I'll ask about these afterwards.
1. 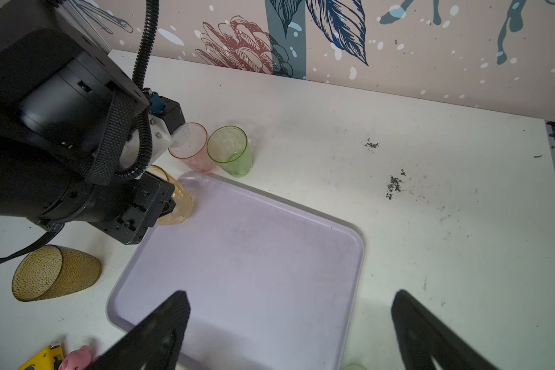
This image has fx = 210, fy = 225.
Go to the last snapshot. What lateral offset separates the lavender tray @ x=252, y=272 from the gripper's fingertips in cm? left 6.3 cm
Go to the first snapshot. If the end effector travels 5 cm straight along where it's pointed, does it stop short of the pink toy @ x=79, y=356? yes
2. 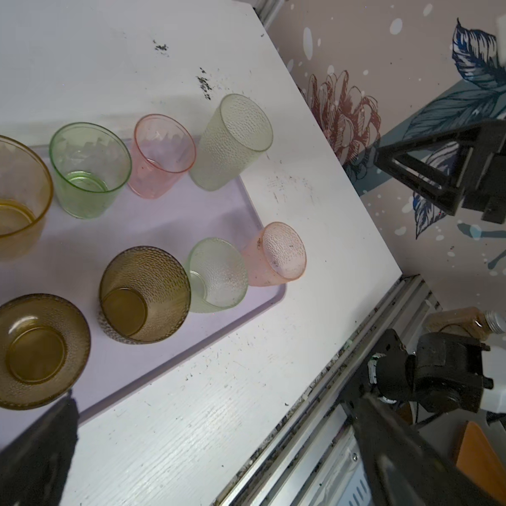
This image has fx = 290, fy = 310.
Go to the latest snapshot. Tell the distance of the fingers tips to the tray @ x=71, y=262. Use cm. approximately 26.5 cm
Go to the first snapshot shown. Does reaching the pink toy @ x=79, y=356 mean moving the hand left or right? left
